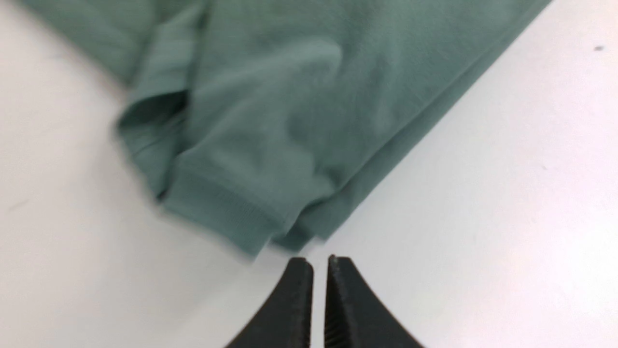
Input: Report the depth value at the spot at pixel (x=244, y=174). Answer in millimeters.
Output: Roughly 201 millimeters from the viewpoint.
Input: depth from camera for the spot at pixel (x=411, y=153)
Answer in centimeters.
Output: Roughly 26.5 centimeters.
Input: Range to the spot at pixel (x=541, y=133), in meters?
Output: 0.268 meters or so.
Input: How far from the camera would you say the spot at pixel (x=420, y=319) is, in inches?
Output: 10.9 inches or so.
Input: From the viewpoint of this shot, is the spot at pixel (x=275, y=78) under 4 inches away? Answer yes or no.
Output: No
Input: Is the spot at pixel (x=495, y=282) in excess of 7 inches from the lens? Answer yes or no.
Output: Yes
